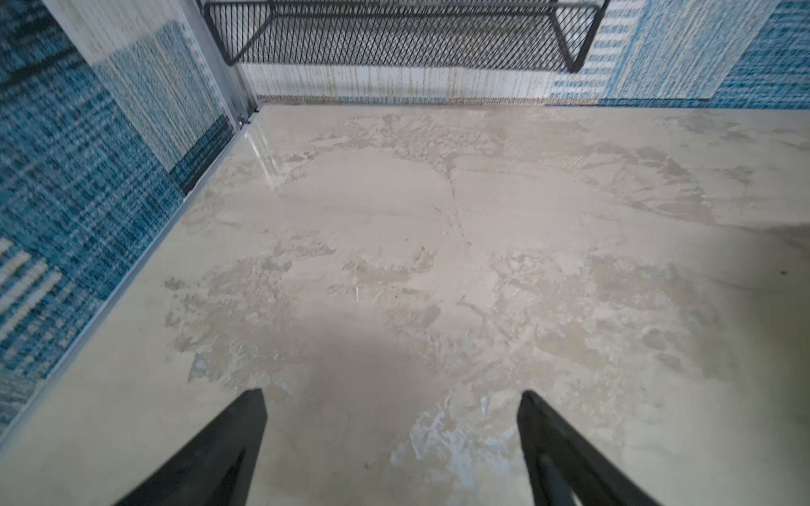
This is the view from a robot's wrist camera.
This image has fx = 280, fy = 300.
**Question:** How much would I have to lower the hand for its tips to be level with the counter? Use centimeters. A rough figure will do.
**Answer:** approx. 8 centimetres

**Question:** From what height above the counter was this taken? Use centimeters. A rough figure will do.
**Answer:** approx. 19 centimetres

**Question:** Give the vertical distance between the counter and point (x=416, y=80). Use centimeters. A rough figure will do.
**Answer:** approx. 2 centimetres

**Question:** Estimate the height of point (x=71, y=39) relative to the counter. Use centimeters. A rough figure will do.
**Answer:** approx. 12 centimetres

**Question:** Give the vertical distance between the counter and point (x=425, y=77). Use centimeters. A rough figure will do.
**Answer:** approx. 2 centimetres

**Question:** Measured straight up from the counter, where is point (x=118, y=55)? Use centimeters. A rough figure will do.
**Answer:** approx. 10 centimetres

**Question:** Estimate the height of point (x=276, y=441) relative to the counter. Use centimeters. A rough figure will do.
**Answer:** approx. 0 centimetres

